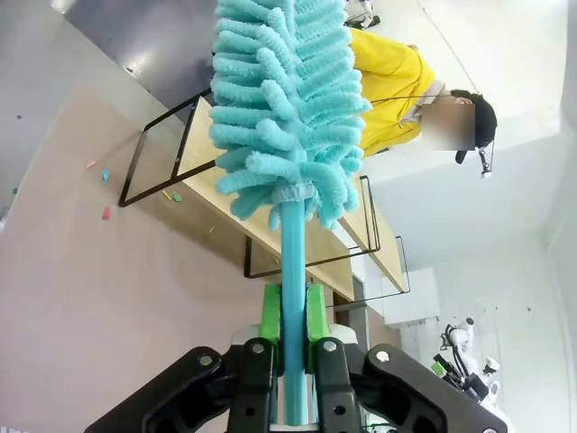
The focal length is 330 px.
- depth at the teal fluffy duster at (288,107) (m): 0.11
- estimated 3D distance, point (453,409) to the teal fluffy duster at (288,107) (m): 0.11
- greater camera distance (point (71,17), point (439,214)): point (439,214)
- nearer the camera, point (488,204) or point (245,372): point (245,372)
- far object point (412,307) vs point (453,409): point (412,307)
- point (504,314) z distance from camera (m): 2.86
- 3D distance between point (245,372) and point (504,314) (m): 3.70
